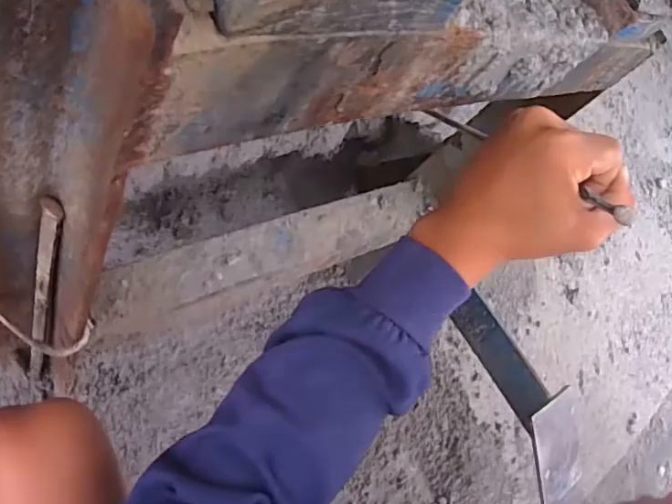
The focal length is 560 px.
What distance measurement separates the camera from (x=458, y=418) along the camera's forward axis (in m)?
0.816

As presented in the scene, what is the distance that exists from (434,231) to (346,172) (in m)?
0.453

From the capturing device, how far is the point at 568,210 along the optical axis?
0.901ft

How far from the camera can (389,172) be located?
759mm

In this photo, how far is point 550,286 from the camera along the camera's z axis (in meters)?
1.066

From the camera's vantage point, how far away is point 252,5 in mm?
144

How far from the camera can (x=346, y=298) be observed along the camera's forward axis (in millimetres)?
307

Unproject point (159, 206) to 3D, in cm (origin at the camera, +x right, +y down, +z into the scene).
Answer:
(-24.0, -6.3, 73.7)

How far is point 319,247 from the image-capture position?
1.748ft

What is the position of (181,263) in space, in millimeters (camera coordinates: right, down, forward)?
(-129, 9, 458)

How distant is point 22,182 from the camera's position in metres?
0.262

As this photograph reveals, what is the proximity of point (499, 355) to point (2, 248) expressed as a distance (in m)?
0.653

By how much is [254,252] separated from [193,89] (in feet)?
1.081

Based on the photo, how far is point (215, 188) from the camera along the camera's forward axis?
2.608 ft

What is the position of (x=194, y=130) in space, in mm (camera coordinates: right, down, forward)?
(-51, -44, 195)
